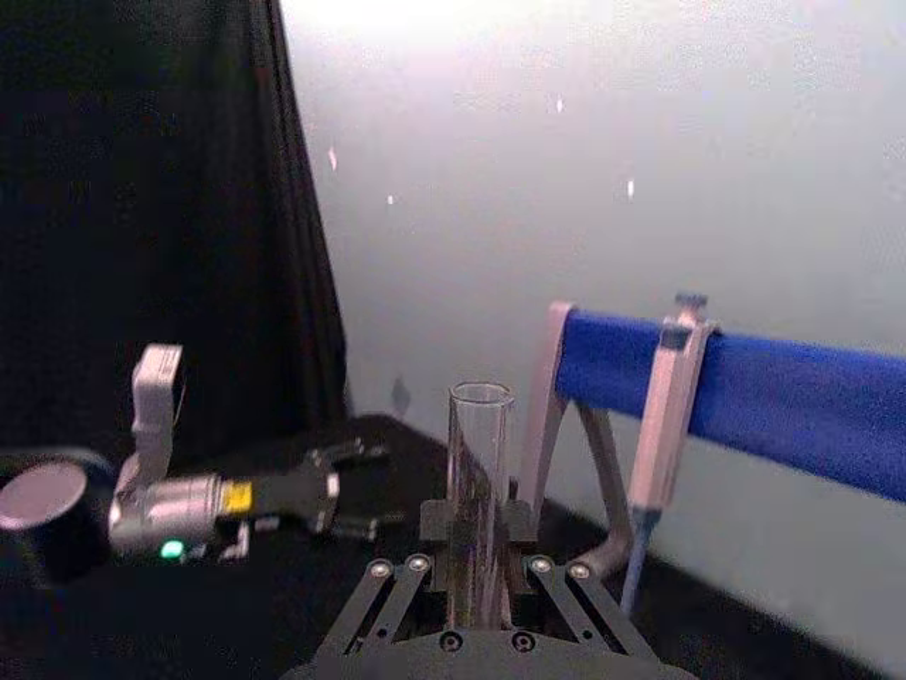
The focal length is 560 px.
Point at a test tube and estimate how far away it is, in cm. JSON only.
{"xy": [483, 541], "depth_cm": 14.2}
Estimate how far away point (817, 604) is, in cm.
44.4
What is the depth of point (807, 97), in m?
0.372
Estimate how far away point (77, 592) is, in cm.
58.7
